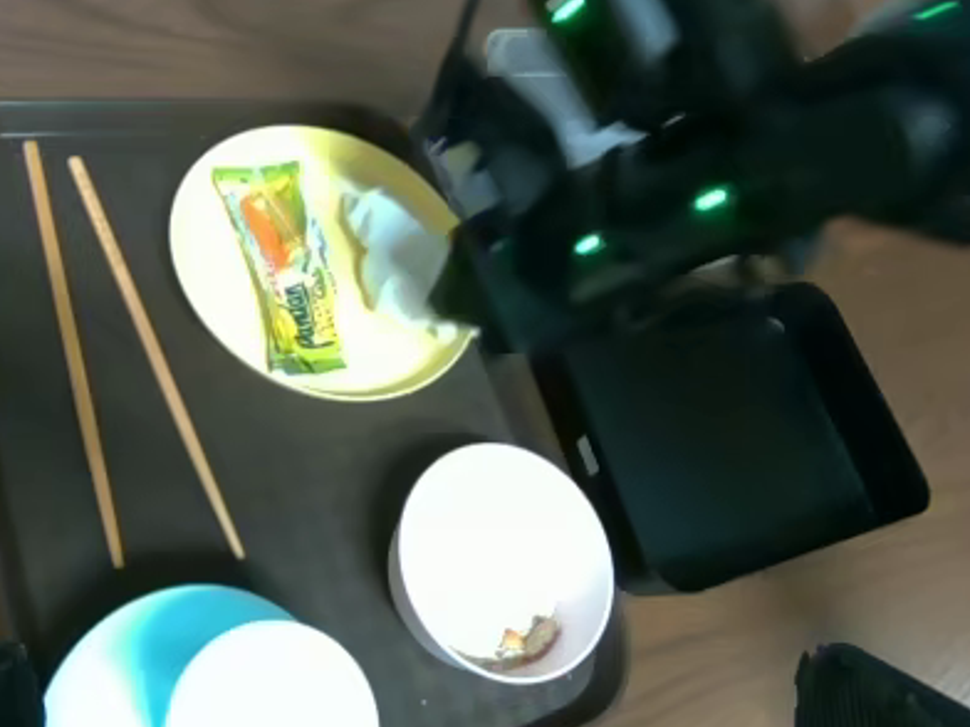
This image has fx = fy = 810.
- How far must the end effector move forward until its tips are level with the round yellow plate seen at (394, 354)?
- Approximately 36.4 cm.
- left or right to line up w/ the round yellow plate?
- Left.
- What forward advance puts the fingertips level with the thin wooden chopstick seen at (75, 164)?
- Approximately 38.2 cm.
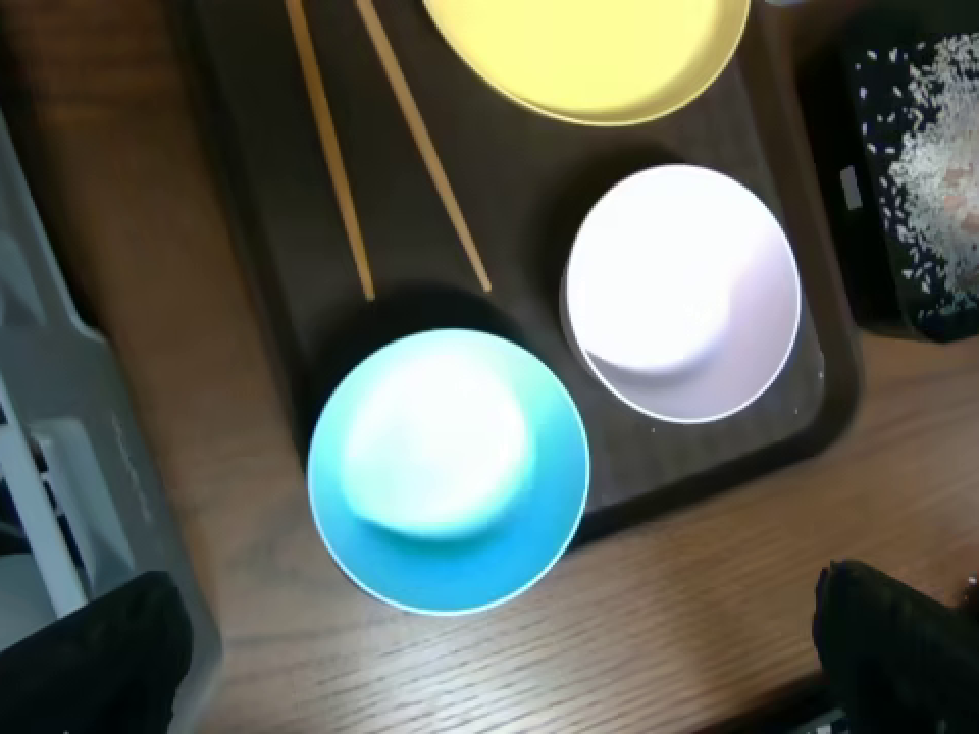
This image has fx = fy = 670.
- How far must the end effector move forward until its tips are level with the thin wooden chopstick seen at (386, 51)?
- Approximately 28.8 cm.
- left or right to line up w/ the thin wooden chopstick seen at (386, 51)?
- Left.
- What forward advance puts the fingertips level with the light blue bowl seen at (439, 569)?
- Approximately 16.1 cm.
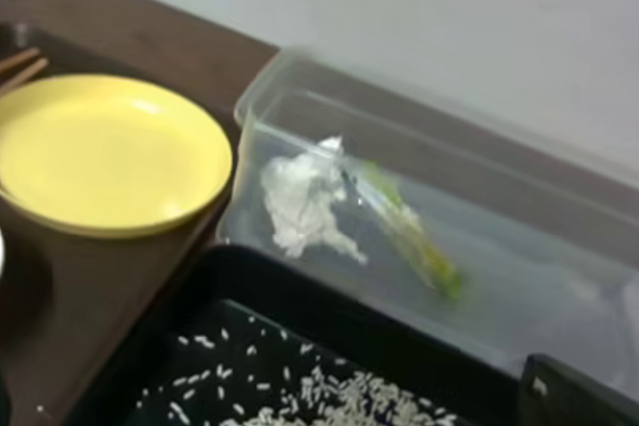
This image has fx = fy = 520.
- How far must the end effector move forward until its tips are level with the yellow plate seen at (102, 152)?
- Approximately 30.8 cm.
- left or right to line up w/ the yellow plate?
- Left.
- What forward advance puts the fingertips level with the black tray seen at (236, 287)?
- Approximately 19.8 cm.
